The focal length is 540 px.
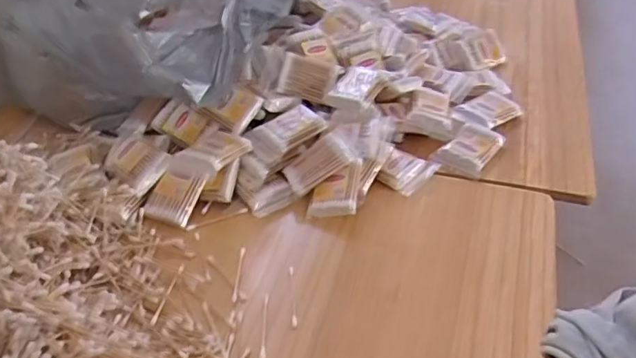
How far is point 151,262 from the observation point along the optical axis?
55.1cm

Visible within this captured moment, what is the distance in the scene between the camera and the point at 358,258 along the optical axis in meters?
0.565

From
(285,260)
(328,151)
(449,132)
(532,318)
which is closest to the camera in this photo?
(532,318)

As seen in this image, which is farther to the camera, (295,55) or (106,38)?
(295,55)

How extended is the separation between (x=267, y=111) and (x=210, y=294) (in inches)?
10.29

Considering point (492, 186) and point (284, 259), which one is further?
point (492, 186)

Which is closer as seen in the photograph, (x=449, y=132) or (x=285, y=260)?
(x=285, y=260)

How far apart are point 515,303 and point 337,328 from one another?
0.581 ft

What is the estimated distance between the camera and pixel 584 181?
2.099 feet

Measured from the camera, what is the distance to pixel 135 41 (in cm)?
60.7

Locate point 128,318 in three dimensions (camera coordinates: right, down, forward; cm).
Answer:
(-17.5, 12.9, 50.0)

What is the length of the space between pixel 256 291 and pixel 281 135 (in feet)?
0.686

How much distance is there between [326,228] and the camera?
1.973ft

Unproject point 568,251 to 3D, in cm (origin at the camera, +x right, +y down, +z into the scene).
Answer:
(59.3, 17.1, 127.5)

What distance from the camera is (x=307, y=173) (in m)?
0.617

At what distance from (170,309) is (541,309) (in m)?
0.354

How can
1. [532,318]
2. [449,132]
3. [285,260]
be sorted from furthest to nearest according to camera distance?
1. [449,132]
2. [285,260]
3. [532,318]

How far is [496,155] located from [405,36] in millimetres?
280

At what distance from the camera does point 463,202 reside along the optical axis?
0.635 meters

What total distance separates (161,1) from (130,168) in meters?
0.200

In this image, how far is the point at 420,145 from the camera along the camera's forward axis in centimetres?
70.2

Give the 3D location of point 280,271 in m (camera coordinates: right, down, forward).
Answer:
(-0.038, 0.094, 0.551)

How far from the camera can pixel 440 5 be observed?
1397 millimetres
